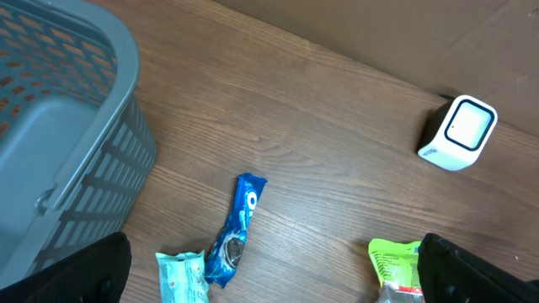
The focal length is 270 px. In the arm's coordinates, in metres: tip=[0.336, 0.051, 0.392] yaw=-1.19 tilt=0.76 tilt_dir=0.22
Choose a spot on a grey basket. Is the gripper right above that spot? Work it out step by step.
Grey basket: pixel (77, 144)
Where the gripper would land: (235, 237)
Offset right in the image ≈ -0.139 m
Offset up in the image ≈ 0.073 m
Image right, in the arm's axes = (cos(yaw), sin(yaw)) = (cos(-1.19), sin(-1.19)) = (0.372, -0.928)
Image up, in the arm's axes = (-sin(yaw), cos(yaw)) = (0.928, 0.372)
Move = offset right × image right + offset up × image up = -0.139 × (0.372, -0.928) + 0.073 × (0.928, 0.372) = (0.016, 0.156) m
New position = tip + move = (0.336, 0.051) + (0.016, 0.156) = (0.352, 0.207) m
Distance to move = √(0.016² + 0.156²) = 0.157 m
Lined up (within 0.02 m)? 0.157 ≥ 0.02, so no
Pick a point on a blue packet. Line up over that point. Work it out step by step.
Blue packet: pixel (225, 253)
Where the gripper would land: (235, 237)
Offset right in the image ≈ -0.015 m
Offset up in the image ≈ -0.025 m
Image right, in the arm's axes = (cos(yaw), sin(yaw)) = (cos(-1.19), sin(-1.19)) = (0.372, -0.928)
Image up, in the arm's axes = (-sin(yaw), cos(yaw)) = (0.928, 0.372)
Move = offset right × image right + offset up × image up = -0.015 × (0.372, -0.928) + (-0.025) × (0.928, 0.372) = (-0.029, 0.005) m
New position = tip + move = (0.336, 0.051) + (-0.029, 0.005) = (0.307, 0.056) m
Distance to move = √((-0.029)² + 0.005²) = 0.029 m
Lined up already (within 0.02 m)? 0.029 ≥ 0.02, so no
